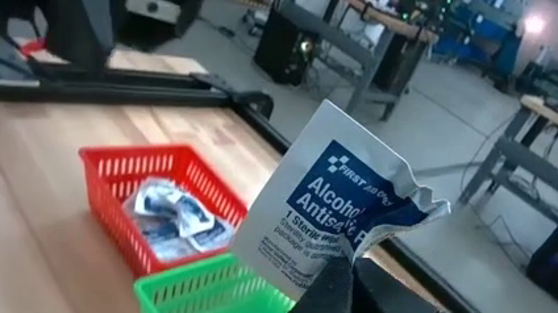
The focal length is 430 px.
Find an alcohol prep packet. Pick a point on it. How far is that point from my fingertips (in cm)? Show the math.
Where the fingertips would meet: pixel (361, 279), depth: about 10.9 cm
Alcohol prep packet: pixel (342, 196), depth: about 9.7 cm
Ahead = object depth - fingertip depth = 9.7 - 10.9 = -1.2 cm
Right of the fingertips: about -0.5 cm
Down from the fingertips: about -2.1 cm
Straight-line distance = sqrt(ahead^2 + right^2 + down^2) = sqrt((-1.2)^2 + (-0.5)^2 + (-2.1)^2) = 2.5 cm
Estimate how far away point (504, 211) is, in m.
3.197
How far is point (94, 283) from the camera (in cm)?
33.4
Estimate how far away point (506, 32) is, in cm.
454.6
